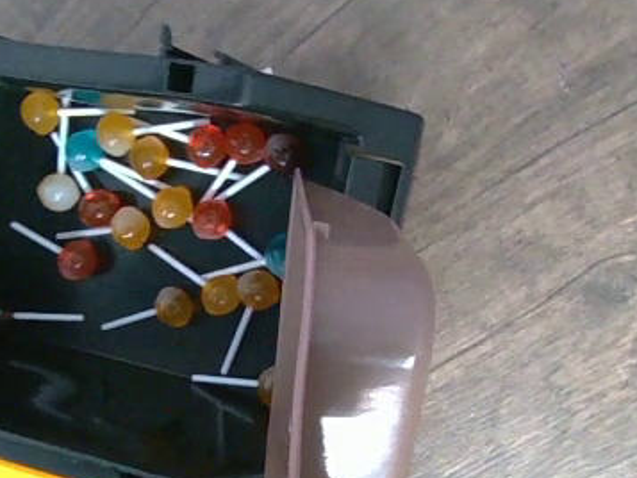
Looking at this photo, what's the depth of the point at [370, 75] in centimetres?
approx. 25.1 cm
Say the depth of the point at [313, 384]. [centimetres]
approx. 9.5 cm
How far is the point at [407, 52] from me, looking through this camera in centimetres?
approx. 24.8 cm
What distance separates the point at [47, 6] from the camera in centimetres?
approx. 27.9 cm
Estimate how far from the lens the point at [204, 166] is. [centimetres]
approx. 25.8 cm
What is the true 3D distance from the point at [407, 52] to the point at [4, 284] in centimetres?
approx. 18.7 cm
